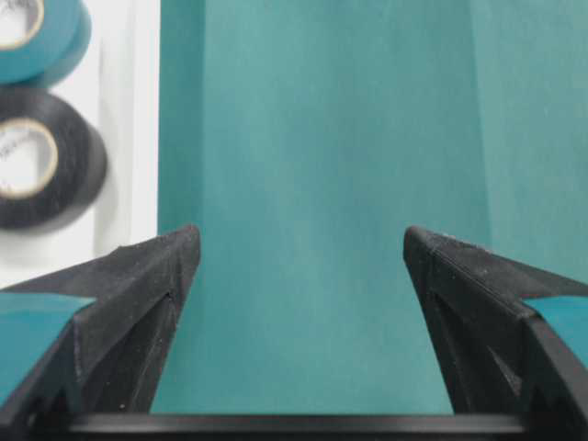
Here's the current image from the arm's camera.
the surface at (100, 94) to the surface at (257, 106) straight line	3.2 inches.
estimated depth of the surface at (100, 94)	11.7 inches.
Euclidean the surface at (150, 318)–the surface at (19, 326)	1.9 inches.
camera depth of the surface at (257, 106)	11.5 inches.
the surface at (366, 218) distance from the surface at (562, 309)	7.2 inches.
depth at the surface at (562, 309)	3.8 inches.
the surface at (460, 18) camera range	11.7 inches.
